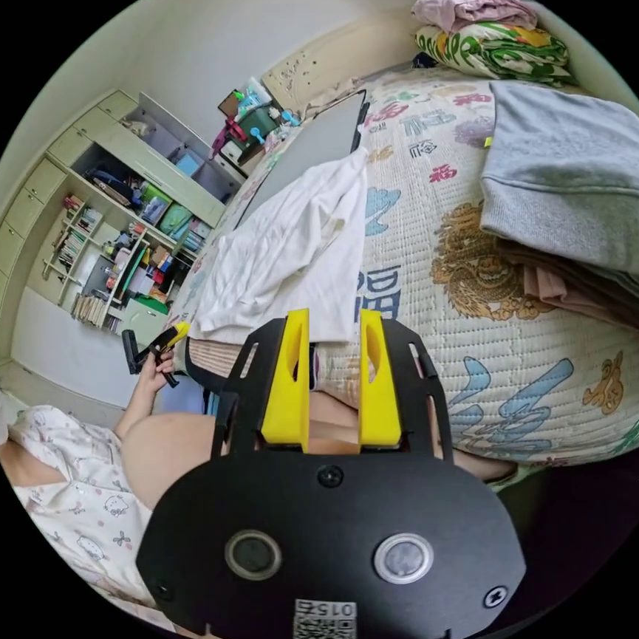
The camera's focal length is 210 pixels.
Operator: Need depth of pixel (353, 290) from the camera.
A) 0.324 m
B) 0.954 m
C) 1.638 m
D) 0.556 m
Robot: A
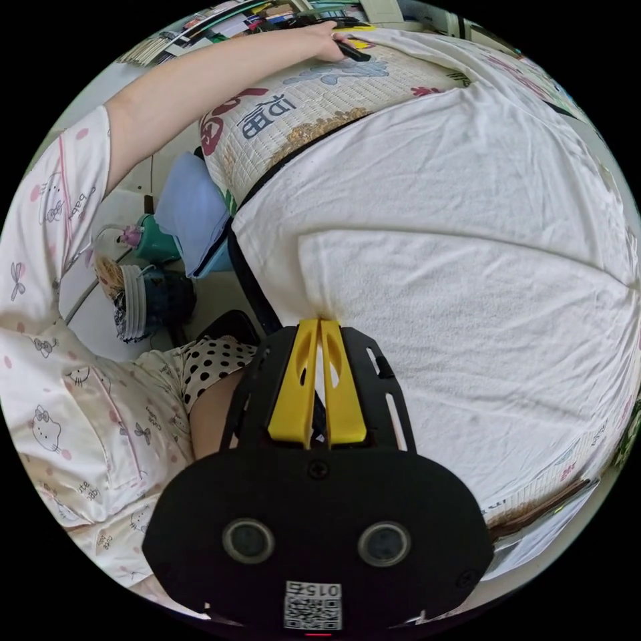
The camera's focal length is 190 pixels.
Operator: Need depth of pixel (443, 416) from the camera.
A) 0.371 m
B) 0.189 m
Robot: B
